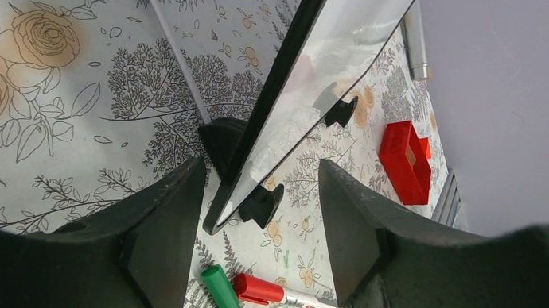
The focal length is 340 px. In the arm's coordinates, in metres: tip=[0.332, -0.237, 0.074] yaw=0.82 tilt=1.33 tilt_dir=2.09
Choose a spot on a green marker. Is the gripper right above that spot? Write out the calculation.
Green marker: pixel (215, 279)
Where the gripper would land: (257, 166)
Error right in the image ~ 0.029 m (measured in the arm's xy plane; from this camera angle, the point appears left of the landing spot)
Error up in the image ~ -0.052 m
Image right, in the arm's axes = (cos(yaw), sin(yaw)) = (cos(0.82), sin(0.82)) = (0.682, 0.731)
Image up, in the arm's axes = (-sin(yaw), cos(yaw)) = (-0.731, 0.682)
Move = error right * image right + error up * image up = 0.029 * (0.682, 0.731) + (-0.052) * (-0.731, 0.682) = (0.058, -0.014) m
Goal = tip + move = (0.332, -0.237) + (0.058, -0.014) = (0.390, -0.251) m
Distance to move = sqrt(0.058**2 + (-0.014)**2) = 0.060 m
Lined up (within 0.02 m)? 0.060 >= 0.02, so no
